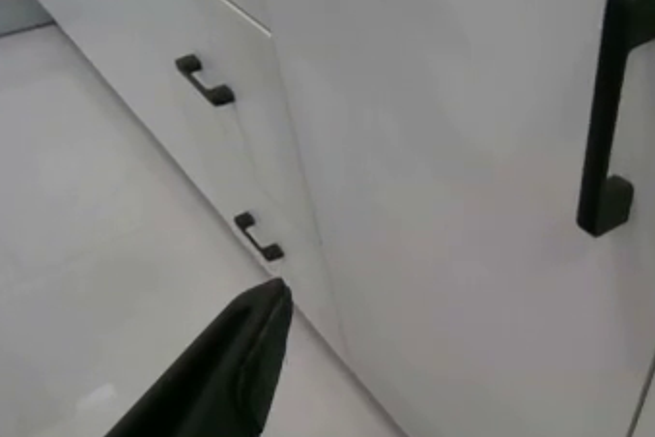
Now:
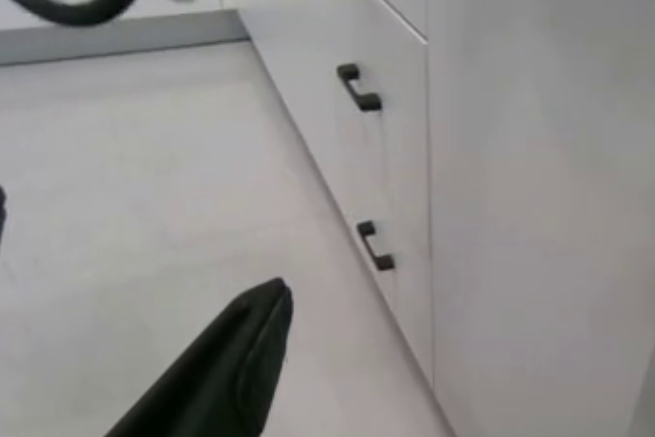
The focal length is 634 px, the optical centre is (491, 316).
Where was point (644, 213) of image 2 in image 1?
[523, 192]
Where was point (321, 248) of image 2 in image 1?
[198, 245]
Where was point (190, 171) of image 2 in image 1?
[26, 187]
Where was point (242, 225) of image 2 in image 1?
[104, 236]
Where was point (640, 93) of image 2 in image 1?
[500, 88]
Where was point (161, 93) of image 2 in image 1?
out of view
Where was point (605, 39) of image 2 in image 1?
[459, 39]
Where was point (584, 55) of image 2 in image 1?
[441, 51]
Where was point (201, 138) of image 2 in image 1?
[29, 147]
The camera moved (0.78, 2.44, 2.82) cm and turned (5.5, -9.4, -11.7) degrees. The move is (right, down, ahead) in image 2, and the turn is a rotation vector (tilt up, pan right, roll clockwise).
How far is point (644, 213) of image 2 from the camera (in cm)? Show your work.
Same point in image 1: (523, 192)
Lens distortion: small
Corrected for the turn = (523, 192) rotated by (-5.5, 9.4, 11.7) degrees = (646, 271)
Parallax in y = 271 - 213 = 58 px
Pixels from centre = 271 - 316 = -45 px
Depth = (focal length * move down - pixels from centre * move ahead) / parallax = (634 * 2.44 - (-45) * 2.82) / 58 = (1546.96 - (-126.9)) / 58 = 1673.86 / 58 = 28.9 cm
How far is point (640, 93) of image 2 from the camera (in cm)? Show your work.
Same point in image 1: (500, 88)
Lens distortion: small
Corrected for the turn = (500, 88) rotated by (-5.5, 9.4, 11.7) degrees = (643, 167)
Parallax in y = 167 - 93 = 74 px
Pixels from centre = 167 - 316 = -149 px
Depth = (focal length * move down - pixels from centre * move ahead) / parallax = (634 * 2.44 - (-149) * 2.82) / 74 = (1546.96 - (-420.18)) / 74 = 1967.14 / 74 = 26.6 cm
